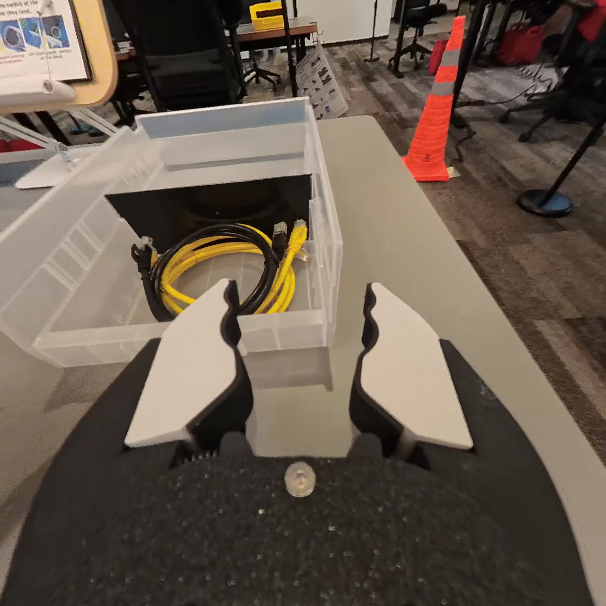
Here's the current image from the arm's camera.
The surface at [304, 76] lies at roughly 1.88 meters from the camera.
The surface at [554, 253] is at a depth of 1.17 meters.
Along the camera's viewing axis, the surface at [300, 11] is 4.36 meters out.
